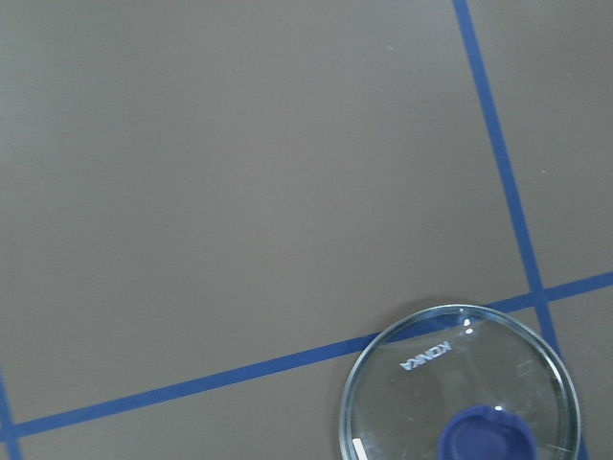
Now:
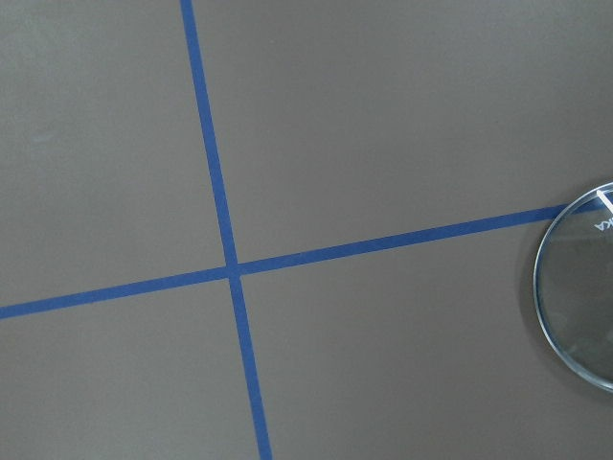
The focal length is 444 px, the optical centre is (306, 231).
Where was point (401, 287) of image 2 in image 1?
[201, 439]
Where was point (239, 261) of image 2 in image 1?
[16, 421]
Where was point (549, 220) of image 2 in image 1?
[358, 353]
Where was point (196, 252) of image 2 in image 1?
out of view
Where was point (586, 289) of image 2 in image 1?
[403, 427]
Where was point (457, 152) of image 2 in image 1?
[255, 283]
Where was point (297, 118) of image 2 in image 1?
[72, 254]
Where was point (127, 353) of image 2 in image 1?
out of view
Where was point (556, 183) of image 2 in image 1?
[366, 311]
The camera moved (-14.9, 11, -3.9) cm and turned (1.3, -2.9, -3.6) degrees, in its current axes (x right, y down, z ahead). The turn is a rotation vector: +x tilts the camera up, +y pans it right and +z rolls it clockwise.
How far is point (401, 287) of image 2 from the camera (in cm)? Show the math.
In image 1: (201, 439)
Lens distortion: small
With the camera's turn undone = (201, 439) rotated by (-1.3, 2.9, 3.6) degrees = (210, 443)
Disparity in x = 210 − 401 = -191 px
Pixels from centre = 210 − 306 = -96 px
Depth = (focal length × move right − pixels from centre × move ahead) / disparity = (444 × (-14.9) − (-96) × (-3.9)) / (-191) = (-6615.6 − 374.4) / (-191) = -6990 / (-191) = 36.6 cm
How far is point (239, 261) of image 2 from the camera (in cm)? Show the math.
In image 1: (16, 421)
Lens distortion: small
With the camera's turn undone = (16, 421) rotated by (-1.3, 2.9, 3.6) degrees = (33, 409)
Disparity in x = 33 − 239 = -206 px
Pixels from centre = 33 − 306 = -273 px
Depth = (focal length × move right − pixels from centre × move ahead) / disparity = (444 × (-14.9) − (-273) × (-3.9)) / (-206) = (-6615.6 − 1064.7) / (-206) = -7680.3 / (-206) = 37.3 cm
